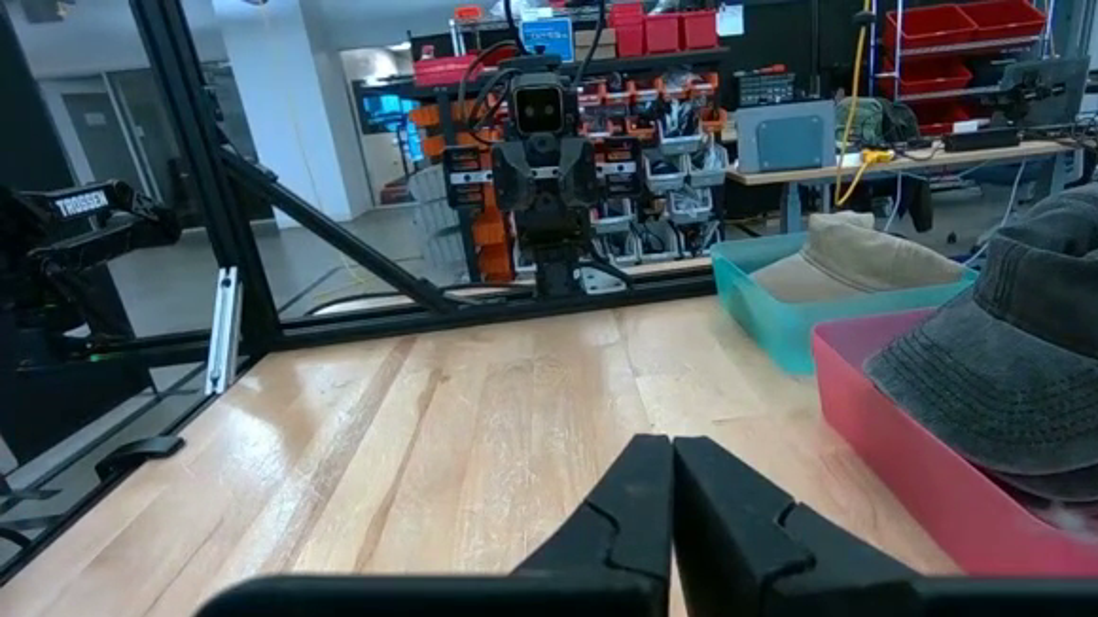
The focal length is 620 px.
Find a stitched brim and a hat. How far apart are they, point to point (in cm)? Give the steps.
Stitched brim: pixel (1042, 409), depth: about 30.1 cm
Hat: pixel (1049, 371), depth: about 30.3 cm
Gap in the image plane: about 1.9 cm
Depth gap = 30.3 - 30.1 = 0.2 cm
Distance = sqrt(gap in the image plane^2 + depth gap^2) = sqrt(1.9^2 + 0.2^2) = 1.9 cm
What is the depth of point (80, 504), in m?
0.46
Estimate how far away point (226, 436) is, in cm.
54.4
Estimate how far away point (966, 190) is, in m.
3.55
